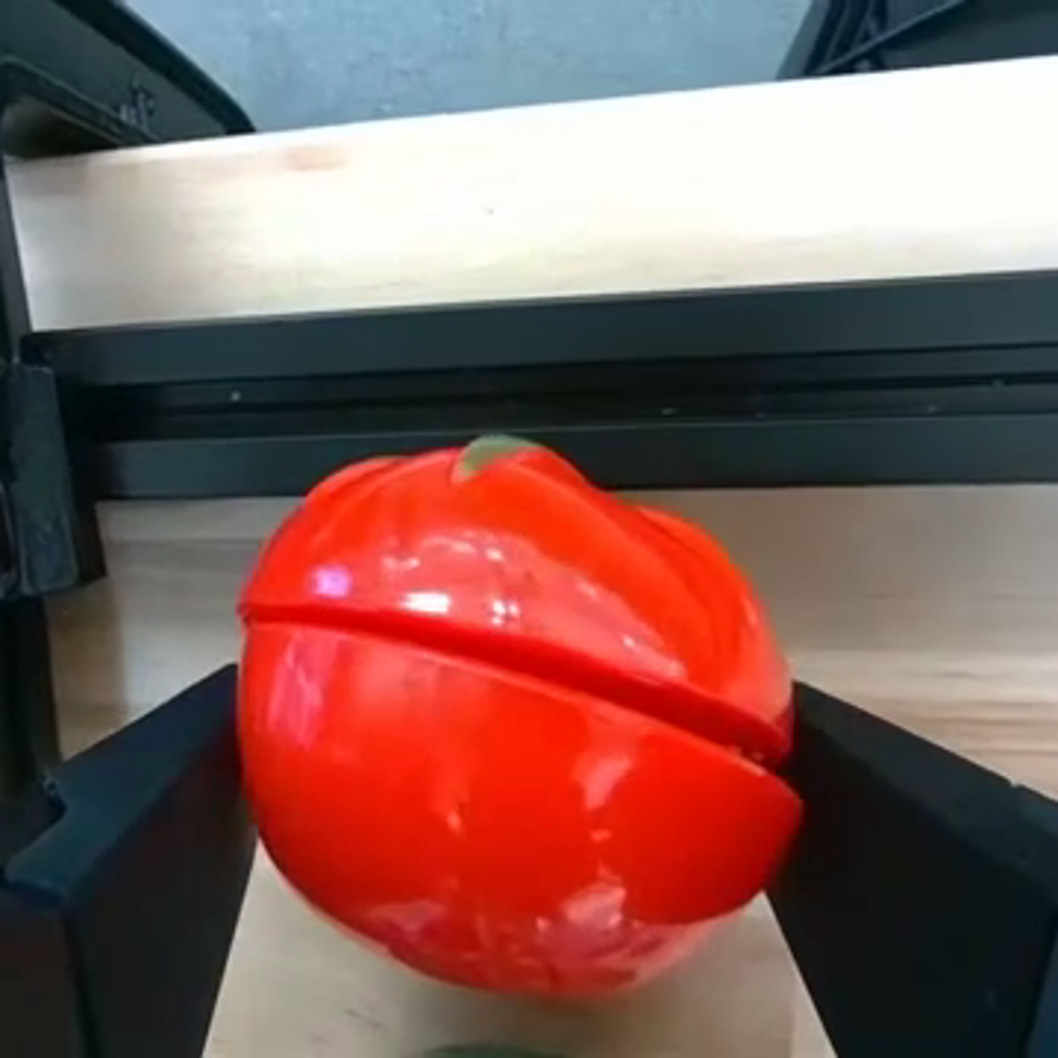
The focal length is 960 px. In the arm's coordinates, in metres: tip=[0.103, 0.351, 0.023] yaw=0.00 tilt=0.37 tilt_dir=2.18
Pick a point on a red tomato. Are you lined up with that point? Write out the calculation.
Red tomato: pixel (509, 715)
Spot straight below the gripper: (495, 705)
Error right in the picture ≈ 0.006 m
Error up in the picture ≈ 0.007 m
Picture right, in the arm's axes = (cos(yaw), sin(yaw)) = (cos(0.00), sin(0.00)) = (1.000, 0.000)
Picture up, in the arm's axes = (-sin(yaw), cos(yaw)) = (0.000, 1.000)
Move = error right * picture right + error up * picture up = 0.006 * (1.000, 0.000) + 0.007 * (0.000, 1.000) = (0.006, 0.007) m
Goal = tip + move = (0.103, 0.351) + (0.006, 0.007) = (0.109, 0.358) m
Distance to move = sqrt(0.006^2 + 0.007^2) = 0.009 m
Lined up (within 0.02 m)? 0.009 < 0.02, so yes
